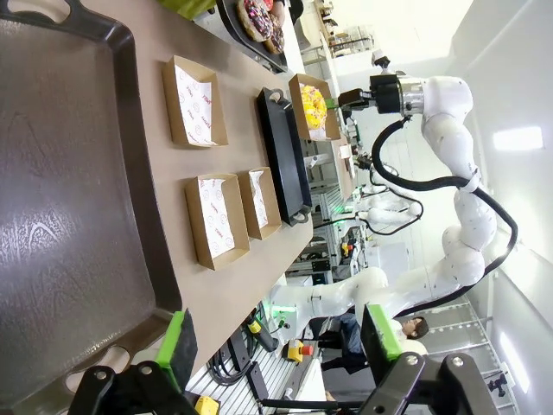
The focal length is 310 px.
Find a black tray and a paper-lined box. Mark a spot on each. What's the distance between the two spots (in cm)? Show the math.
Black tray: pixel (279, 116), depth ~ 93.6 cm
Paper-lined box: pixel (193, 97), depth ~ 50.5 cm
Difference in the image plane ~ 18.2 cm
Depth difference = 93.6 - 50.5 = 43.1 cm
Straight-line distance = sqrt(difference in the image plane**2 + depth difference**2) = sqrt(18.2**2 + 43.1**2) = 46.8 cm
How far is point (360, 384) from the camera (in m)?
3.339
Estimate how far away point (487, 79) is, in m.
2.753
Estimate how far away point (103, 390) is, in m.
0.078
